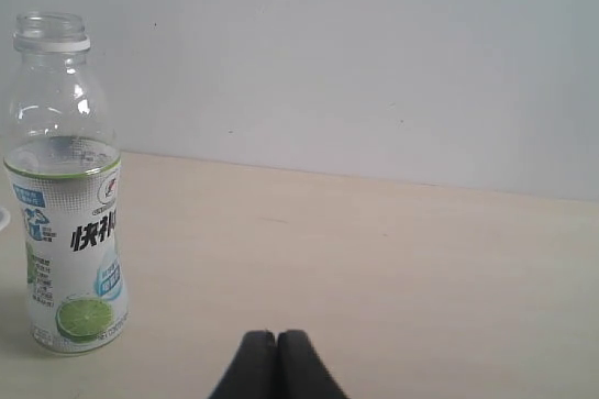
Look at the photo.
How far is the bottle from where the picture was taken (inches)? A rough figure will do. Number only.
13
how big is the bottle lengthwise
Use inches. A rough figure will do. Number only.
9
